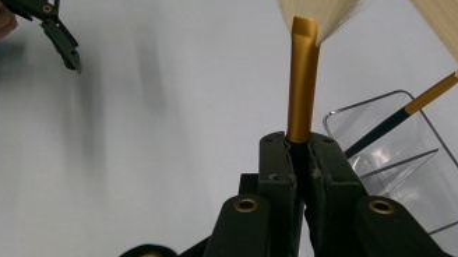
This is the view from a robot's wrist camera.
Q1. Would a gripper entering from the right border of the photo reach the gold ferrule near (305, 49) sooner than one entering from the left border?
A: yes
B: no
A1. A: yes

Q2. Where should a robot be, right or left of the gold ferrule, to push it away from the side edge of the picture it's nearest?
A: right
B: left
A2. A: right

